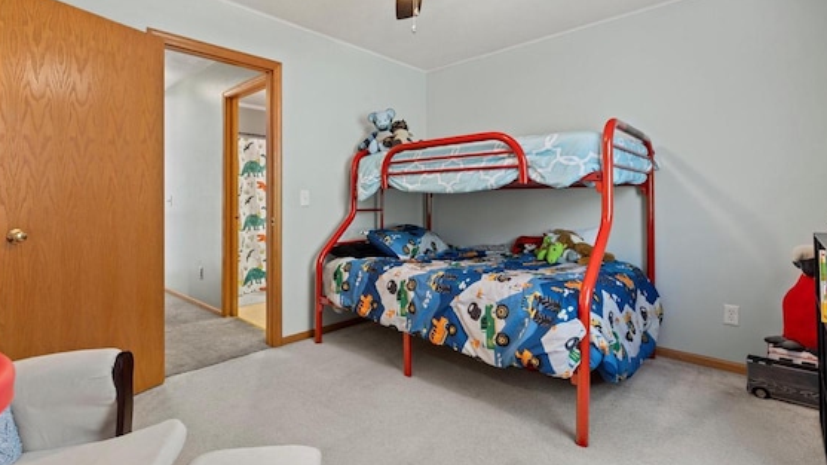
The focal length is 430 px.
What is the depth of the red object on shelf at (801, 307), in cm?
221.5
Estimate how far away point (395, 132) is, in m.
3.502
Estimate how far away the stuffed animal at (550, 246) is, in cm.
293.1
